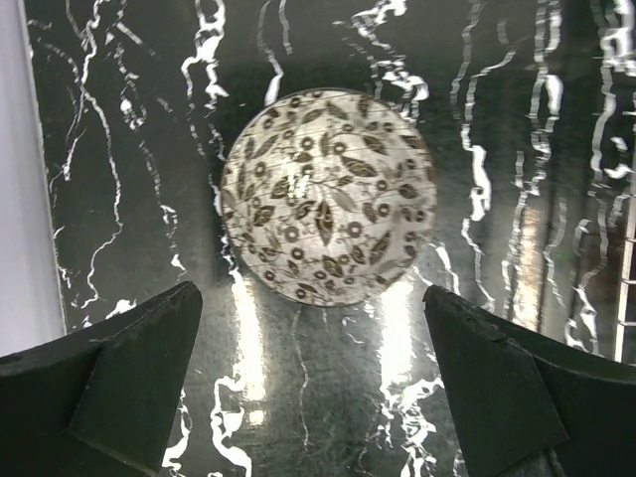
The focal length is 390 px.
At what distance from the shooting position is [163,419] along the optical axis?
11.2 centimetres

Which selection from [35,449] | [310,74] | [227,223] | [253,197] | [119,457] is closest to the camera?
[35,449]

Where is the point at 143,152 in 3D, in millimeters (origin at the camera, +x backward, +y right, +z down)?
(-249, -114, -58)

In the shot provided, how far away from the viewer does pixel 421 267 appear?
27.6 cm

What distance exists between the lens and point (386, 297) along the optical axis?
0.276 metres

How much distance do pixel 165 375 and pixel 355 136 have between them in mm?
174

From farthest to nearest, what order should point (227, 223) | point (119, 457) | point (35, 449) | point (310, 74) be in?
point (310, 74), point (227, 223), point (119, 457), point (35, 449)

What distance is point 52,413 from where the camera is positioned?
0.064m

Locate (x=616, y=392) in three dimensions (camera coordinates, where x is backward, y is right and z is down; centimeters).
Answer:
(-5.8, 4.5, 2.3)

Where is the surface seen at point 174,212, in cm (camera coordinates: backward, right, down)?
(-25.5, -9.5, -2.0)

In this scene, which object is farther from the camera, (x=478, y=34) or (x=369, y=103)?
(x=478, y=34)

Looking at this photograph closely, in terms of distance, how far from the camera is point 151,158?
0.250 metres

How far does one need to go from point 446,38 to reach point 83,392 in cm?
28.3

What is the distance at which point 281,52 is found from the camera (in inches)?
9.88

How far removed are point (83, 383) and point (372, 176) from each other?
203 mm

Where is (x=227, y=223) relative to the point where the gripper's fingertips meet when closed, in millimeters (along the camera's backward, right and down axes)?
(-54, -46, -29)

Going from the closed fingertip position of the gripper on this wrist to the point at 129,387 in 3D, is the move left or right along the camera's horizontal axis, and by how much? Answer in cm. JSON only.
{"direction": "left", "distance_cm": 4.3}

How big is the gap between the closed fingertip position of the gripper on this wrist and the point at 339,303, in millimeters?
67

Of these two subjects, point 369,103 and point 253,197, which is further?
point 253,197

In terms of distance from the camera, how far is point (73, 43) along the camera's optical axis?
0.238 metres

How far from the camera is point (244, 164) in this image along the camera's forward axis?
0.212 metres

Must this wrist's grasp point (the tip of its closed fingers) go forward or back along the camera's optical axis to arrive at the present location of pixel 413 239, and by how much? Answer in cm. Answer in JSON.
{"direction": "forward", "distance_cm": 7.1}

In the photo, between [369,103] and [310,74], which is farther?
[310,74]

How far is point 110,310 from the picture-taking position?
257 mm

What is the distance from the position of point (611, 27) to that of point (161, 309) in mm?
344

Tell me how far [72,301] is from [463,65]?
0.308 meters
